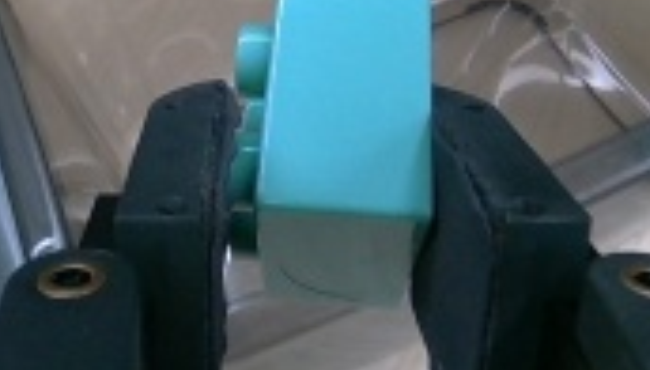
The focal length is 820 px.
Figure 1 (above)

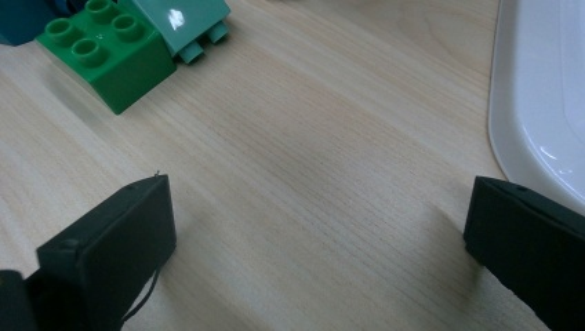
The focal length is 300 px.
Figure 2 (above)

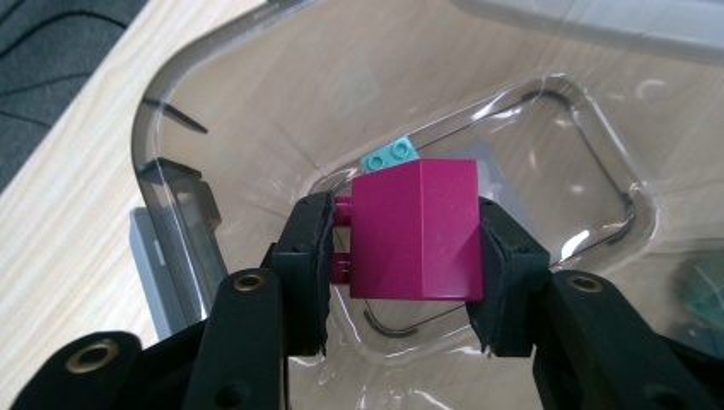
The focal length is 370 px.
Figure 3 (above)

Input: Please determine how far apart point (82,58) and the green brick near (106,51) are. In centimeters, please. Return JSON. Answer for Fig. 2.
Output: {"value_cm": 0.8}
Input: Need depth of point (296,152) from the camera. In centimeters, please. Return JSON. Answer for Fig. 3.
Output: {"value_cm": 21.8}
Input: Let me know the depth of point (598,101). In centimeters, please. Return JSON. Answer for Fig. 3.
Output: {"value_cm": 23.4}
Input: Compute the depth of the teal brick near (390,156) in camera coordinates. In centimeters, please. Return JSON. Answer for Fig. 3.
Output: {"value_cm": 21.7}
